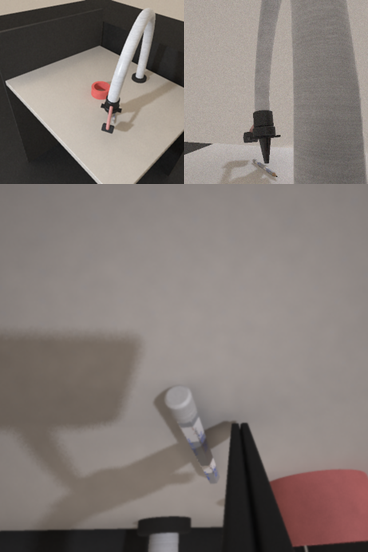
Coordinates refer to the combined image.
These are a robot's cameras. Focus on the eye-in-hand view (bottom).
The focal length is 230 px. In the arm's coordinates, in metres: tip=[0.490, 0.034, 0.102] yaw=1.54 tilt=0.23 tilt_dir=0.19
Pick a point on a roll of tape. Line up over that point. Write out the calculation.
Roll of tape: at (330, 507)
Spot straight below the gripper: (237, 423)
Offset right in the picture ≈ 0.074 m
Offset up in the picture ≈ -0.107 m
Picture right, in the arm's axes = (cos(yaw), sin(yaw)) = (cos(1.54), sin(1.54)) = (0.031, 1.000)
Picture up, in the arm's axes = (-sin(yaw), cos(yaw)) = (-1.000, 0.031)
Move = offset right × picture right + offset up × picture up = 0.074 × (0.031, 1.000) + (-0.107) × (-1.000, 0.031) = (0.109, 0.071) m
Goal = tip + move = (0.490, 0.034) + (0.109, 0.071) = (0.599, 0.105) m
Distance to move = √(0.109² + 0.071²) = 0.130 m
Lined up to begin with (within 0.02 m)? 0.130 ≥ 0.02, so no
